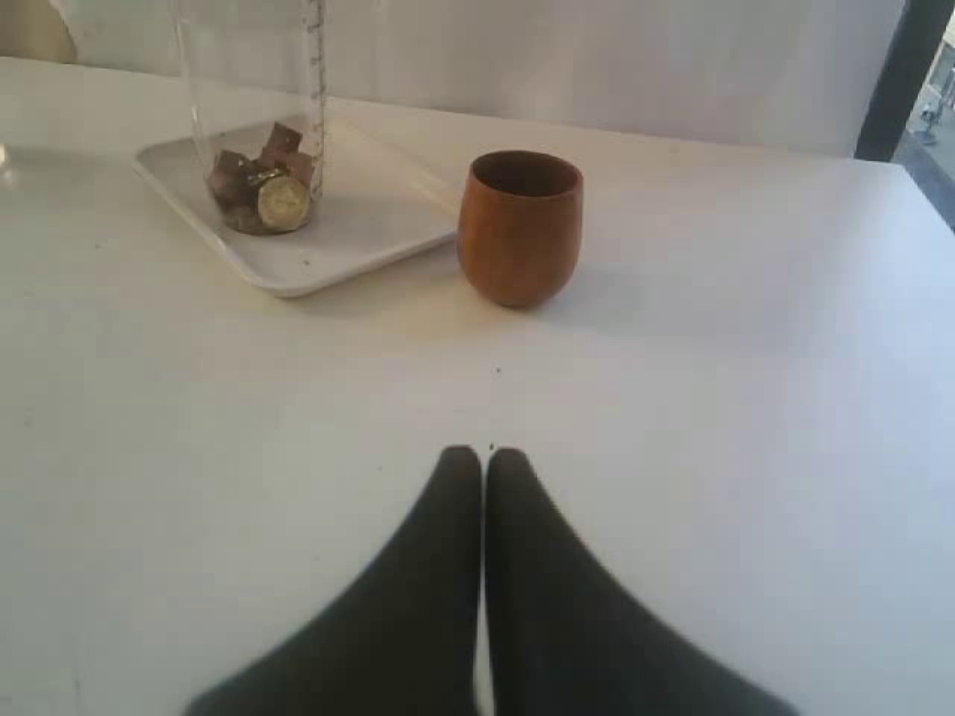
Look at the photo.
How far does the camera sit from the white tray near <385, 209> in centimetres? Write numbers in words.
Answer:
Fifty-four centimetres.
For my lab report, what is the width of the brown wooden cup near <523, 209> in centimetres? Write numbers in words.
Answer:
Seven centimetres.
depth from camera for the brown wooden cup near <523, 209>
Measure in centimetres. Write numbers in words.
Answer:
Thirty-nine centimetres.
